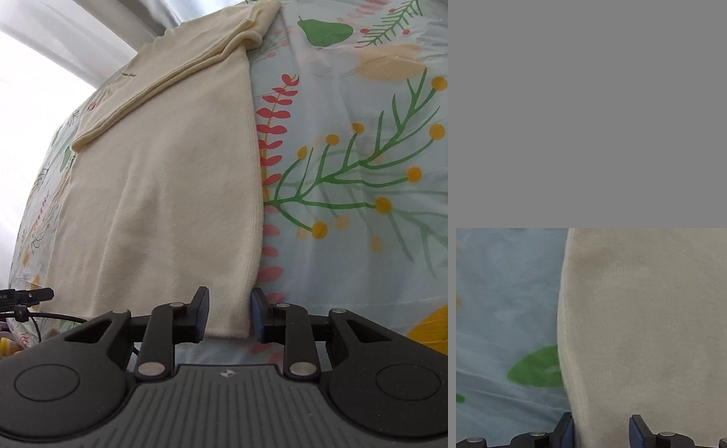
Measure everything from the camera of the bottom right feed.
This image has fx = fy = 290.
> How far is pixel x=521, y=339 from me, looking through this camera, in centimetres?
16.6 centimetres
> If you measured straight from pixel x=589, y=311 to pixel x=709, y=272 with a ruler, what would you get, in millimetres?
125 millimetres
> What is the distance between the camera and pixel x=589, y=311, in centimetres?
18.2 centimetres
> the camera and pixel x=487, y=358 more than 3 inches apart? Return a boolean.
True
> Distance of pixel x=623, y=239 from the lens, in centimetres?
21.0 centimetres
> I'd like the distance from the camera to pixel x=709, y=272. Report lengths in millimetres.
236 millimetres
